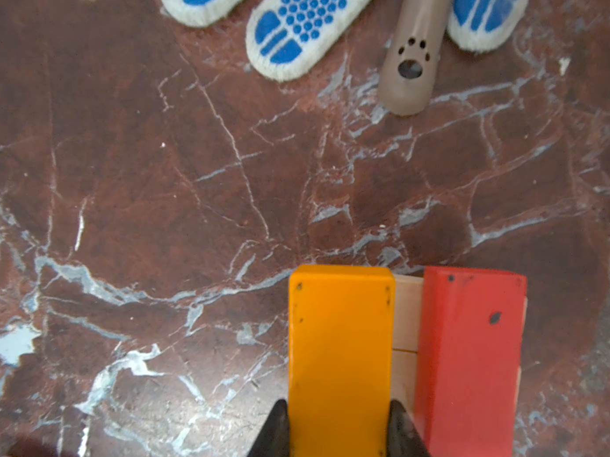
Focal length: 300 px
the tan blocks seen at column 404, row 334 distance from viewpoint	10.7 centimetres.
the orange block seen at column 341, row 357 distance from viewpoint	7.9 centimetres.
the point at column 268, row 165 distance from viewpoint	12.6 centimetres.
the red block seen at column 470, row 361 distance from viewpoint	9.1 centimetres.
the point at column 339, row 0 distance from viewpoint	11.8 centimetres.
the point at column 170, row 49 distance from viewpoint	12.9 centimetres.
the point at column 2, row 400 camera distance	13.6 centimetres.
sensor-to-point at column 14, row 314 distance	13.6 centimetres.
